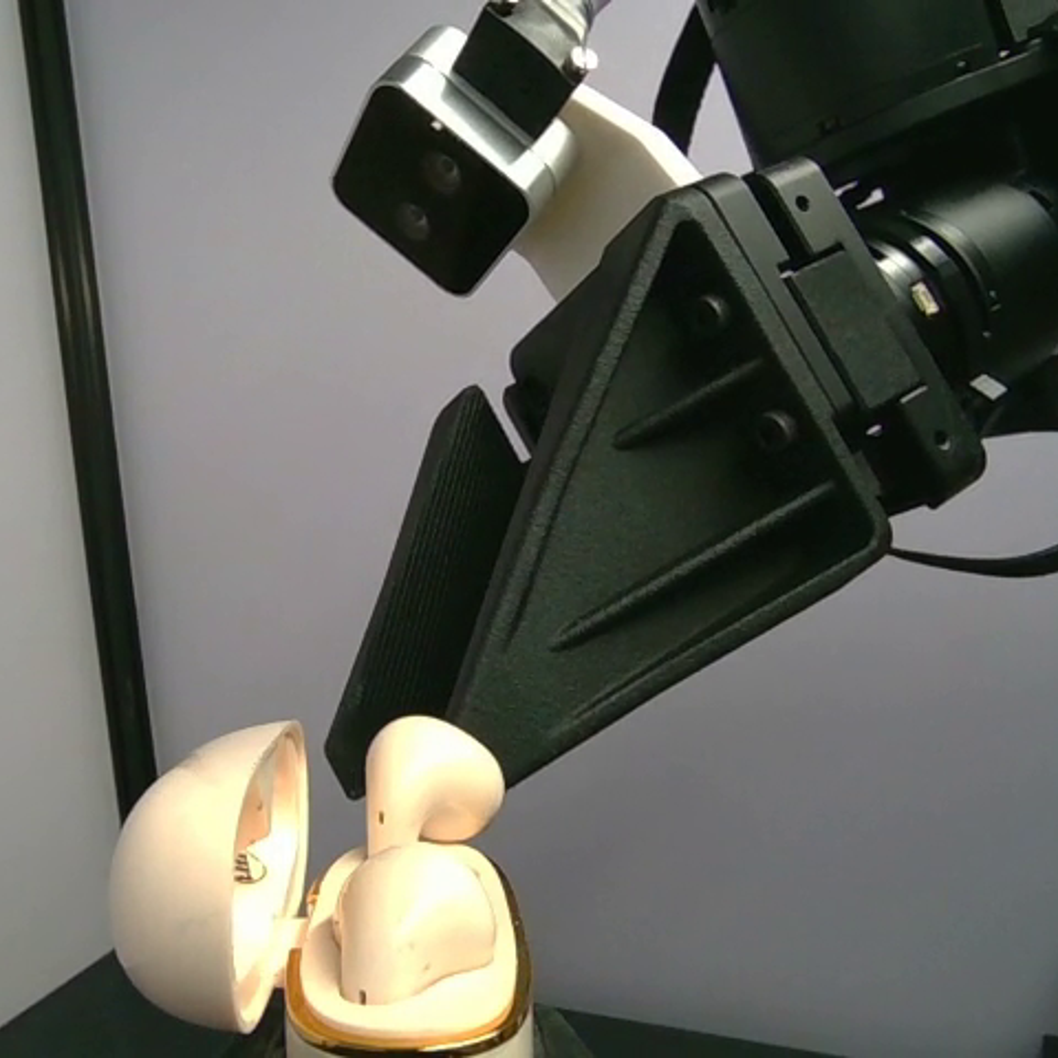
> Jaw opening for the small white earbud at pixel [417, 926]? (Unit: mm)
13
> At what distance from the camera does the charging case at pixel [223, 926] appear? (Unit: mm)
74
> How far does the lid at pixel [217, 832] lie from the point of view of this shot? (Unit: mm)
77
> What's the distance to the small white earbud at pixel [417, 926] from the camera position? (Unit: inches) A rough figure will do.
3
